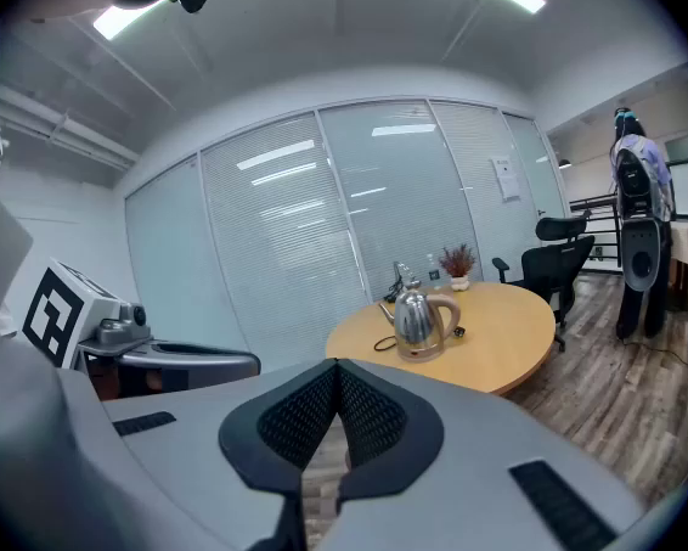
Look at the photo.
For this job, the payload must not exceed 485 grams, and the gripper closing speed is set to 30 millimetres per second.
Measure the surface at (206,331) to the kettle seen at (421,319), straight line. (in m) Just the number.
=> 1.60
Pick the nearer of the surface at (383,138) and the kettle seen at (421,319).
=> kettle seen at (421,319)
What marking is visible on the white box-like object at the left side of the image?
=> It bears a black-and-white square marker with a blocky geometric pattern.
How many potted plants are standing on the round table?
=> One potted plant
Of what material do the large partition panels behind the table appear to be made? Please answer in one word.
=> Glass
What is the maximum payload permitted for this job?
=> The maximum permitted payload is 485 grams.
